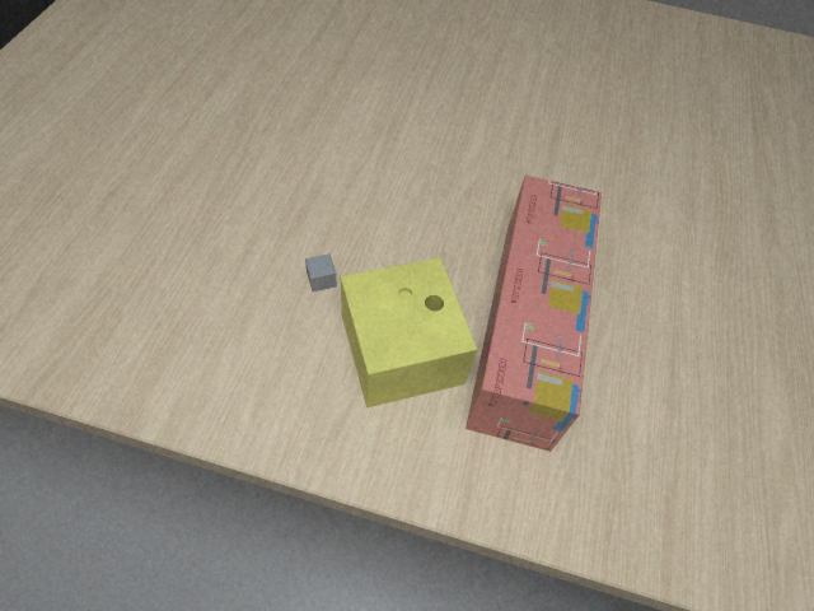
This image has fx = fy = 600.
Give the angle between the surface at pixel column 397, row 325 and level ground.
0°

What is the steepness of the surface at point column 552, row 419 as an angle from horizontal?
90°

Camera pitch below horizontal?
57°

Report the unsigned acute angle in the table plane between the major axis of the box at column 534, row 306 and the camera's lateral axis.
76°

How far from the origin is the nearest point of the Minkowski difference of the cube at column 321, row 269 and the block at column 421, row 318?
3 cm

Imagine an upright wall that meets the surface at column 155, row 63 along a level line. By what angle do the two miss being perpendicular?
0°

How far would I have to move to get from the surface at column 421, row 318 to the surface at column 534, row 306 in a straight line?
10 cm

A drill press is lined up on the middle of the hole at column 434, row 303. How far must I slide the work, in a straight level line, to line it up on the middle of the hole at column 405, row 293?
3 cm

